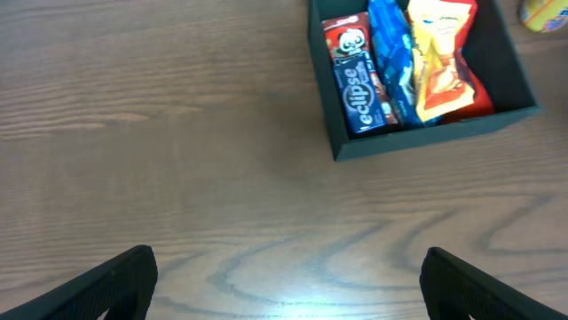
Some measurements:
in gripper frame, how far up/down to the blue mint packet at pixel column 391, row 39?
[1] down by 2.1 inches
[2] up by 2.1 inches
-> [2]
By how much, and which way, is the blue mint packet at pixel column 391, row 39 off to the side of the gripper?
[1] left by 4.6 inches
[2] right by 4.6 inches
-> [2]
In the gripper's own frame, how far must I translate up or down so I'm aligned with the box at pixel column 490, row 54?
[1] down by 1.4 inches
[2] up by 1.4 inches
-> [2]
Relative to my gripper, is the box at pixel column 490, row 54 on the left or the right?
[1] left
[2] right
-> [2]
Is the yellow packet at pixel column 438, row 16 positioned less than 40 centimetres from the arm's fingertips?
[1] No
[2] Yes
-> [2]
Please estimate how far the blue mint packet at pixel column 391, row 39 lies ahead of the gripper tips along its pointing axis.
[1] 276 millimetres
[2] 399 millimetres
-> [1]
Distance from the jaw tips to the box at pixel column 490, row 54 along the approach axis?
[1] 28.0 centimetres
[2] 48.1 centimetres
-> [1]
